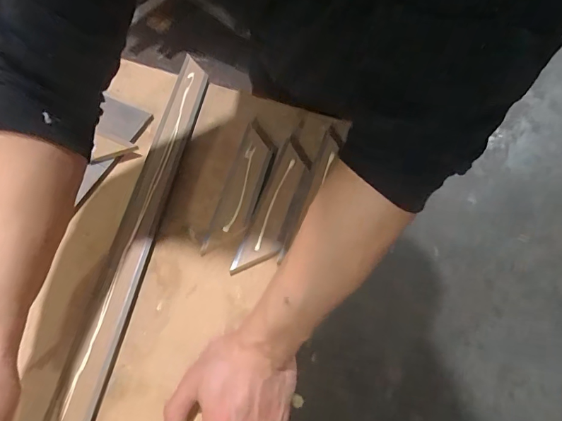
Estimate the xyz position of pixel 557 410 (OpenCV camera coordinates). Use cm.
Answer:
(79.1, 57.5, 115.2)

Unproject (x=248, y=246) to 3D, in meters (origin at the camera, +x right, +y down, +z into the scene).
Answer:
(-0.037, 0.040, 0.443)

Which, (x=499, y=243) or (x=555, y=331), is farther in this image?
(x=499, y=243)

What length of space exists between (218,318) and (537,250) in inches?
51.67

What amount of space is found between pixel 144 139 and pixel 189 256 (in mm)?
186

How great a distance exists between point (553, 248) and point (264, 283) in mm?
1292

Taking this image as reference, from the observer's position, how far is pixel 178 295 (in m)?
0.430

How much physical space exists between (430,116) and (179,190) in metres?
0.303

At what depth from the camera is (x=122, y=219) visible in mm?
466

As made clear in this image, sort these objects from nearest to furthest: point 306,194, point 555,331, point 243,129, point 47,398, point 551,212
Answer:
point 47,398 → point 306,194 → point 243,129 → point 555,331 → point 551,212

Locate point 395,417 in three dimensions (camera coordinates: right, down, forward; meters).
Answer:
(0.337, 0.613, 1.176)

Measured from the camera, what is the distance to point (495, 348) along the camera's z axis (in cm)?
123.9

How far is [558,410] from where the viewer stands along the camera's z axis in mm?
1152

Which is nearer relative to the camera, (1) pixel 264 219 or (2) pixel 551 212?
(1) pixel 264 219

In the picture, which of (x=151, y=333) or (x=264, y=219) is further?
(x=264, y=219)

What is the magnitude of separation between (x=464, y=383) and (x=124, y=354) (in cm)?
115.2

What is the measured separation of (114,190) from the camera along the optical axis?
0.490 meters

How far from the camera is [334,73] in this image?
52.2cm

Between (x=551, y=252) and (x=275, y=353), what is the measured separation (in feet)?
4.351

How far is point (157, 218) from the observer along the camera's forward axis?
0.466 metres

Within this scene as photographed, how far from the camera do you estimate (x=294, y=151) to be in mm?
501

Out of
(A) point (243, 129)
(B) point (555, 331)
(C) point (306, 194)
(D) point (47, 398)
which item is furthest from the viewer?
(B) point (555, 331)

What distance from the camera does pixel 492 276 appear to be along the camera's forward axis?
1371mm
